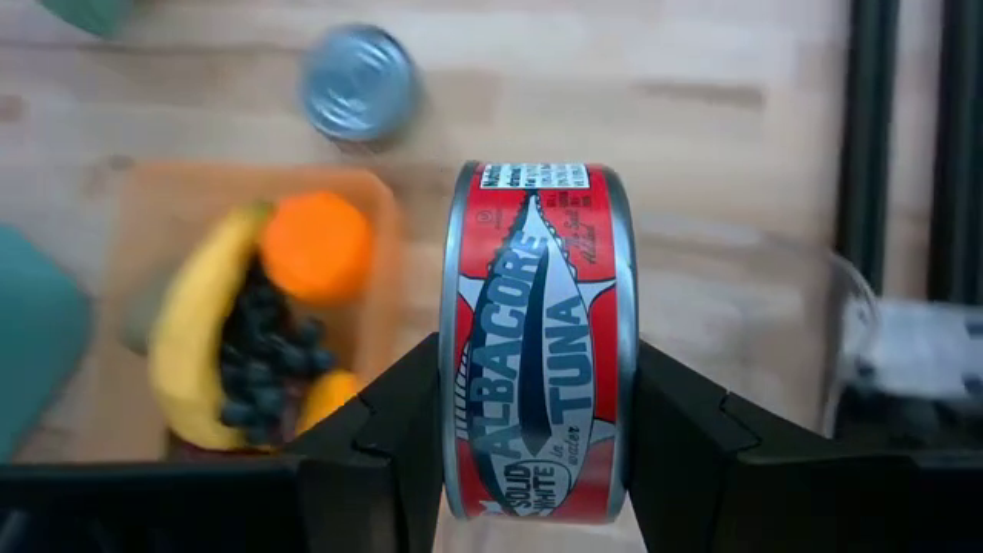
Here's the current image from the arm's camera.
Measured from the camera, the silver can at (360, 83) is 34.4 cm away.
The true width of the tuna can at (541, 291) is 3.4 cm.
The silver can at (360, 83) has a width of 8.0 cm.
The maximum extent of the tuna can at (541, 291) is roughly 7.0 cm.
